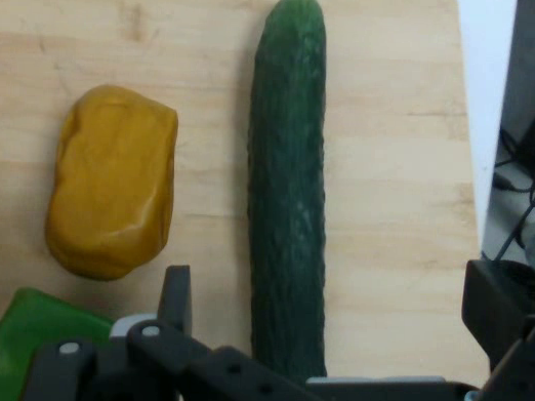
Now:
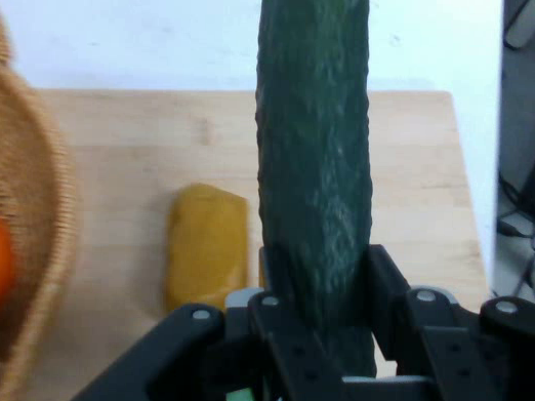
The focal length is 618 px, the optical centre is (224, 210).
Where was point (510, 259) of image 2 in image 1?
[501, 215]
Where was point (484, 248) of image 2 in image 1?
[478, 194]
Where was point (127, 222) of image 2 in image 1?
[23, 133]
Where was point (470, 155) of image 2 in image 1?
[474, 78]
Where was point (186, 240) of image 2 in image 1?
[85, 158]
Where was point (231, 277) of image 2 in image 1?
[142, 212]
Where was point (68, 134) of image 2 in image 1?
out of view
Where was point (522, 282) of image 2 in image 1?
[510, 241]
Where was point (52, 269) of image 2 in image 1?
out of view
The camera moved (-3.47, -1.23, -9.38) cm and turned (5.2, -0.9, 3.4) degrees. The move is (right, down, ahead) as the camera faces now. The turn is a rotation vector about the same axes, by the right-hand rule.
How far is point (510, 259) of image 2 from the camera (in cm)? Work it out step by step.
Same point in image 1: (501, 215)
Lens distortion: small
With the camera's turn undone = (501, 215) rotated by (-5.2, 0.9, -3.4) degrees = (515, 255)
Shift in x = 515 - 510 = 5 px, too small to triangulate
Depth by eye ≈ 105.7 cm
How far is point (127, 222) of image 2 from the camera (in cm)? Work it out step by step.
Same point in image 1: (23, 133)
Lens distortion: small
With the camera's turn undone = (23, 133) rotated by (-5.2, 0.9, -3.4) degrees = (32, 201)
Shift in x = 32 - 127 = -95 px
Pixels from centre = 32 - 224 = -192 px
Depth = (focal length × move right - pixels from centre × move ahead) / shift = (618 × (-3.47) - (-192) × (-9.38)) / (-95) = (-2144.46 - 1800.96) / (-95) = -3945.42 / (-95) = 41.5 cm
